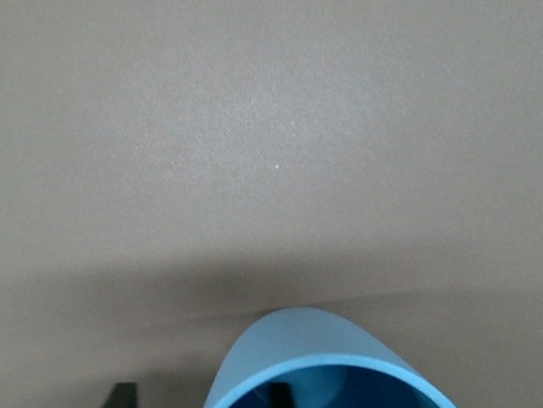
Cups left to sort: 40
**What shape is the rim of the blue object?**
The part of the rim in view is a smooth, rounded curve.

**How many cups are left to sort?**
40 cups

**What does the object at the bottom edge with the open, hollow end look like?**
A blue cup

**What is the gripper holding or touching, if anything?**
Apparently a blue cup, with a dark finger inside it

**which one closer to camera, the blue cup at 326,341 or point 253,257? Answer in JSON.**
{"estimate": "blue cup at 326,341"}

